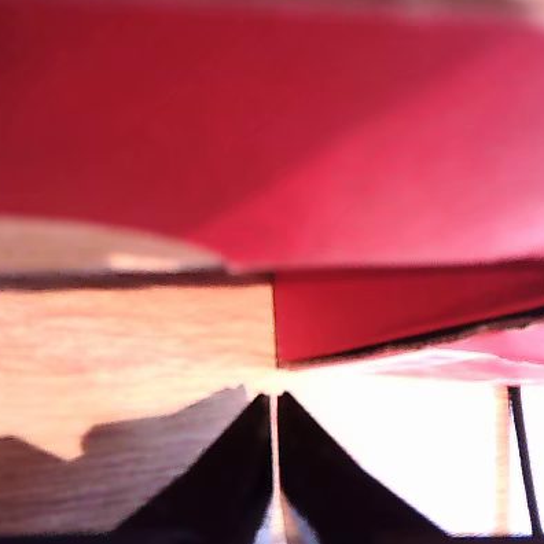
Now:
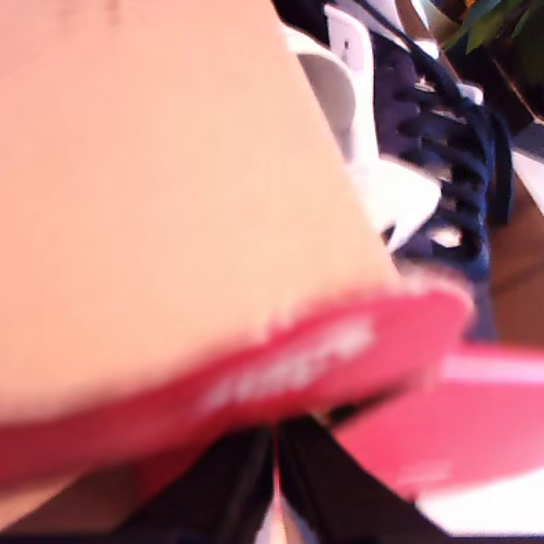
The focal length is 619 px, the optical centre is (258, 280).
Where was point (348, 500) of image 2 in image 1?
on the gripper
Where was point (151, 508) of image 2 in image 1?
on the gripper
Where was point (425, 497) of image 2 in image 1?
[529, 387]
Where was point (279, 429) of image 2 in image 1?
on the gripper
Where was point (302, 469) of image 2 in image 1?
on the gripper
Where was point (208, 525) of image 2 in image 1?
on the gripper
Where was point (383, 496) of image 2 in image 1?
on the gripper
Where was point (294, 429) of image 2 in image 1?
on the gripper
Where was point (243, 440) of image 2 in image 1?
on the gripper
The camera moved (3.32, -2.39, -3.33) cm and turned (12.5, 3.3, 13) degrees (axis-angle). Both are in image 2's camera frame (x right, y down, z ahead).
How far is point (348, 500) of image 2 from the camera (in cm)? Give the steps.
Match in image 1: it moves with the camera, so can't triangulate
Depth ≈ 8.6 cm
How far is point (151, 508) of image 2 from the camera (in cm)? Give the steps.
Match in image 1: it moves with the camera, so can't triangulate
Depth ≈ 8.5 cm
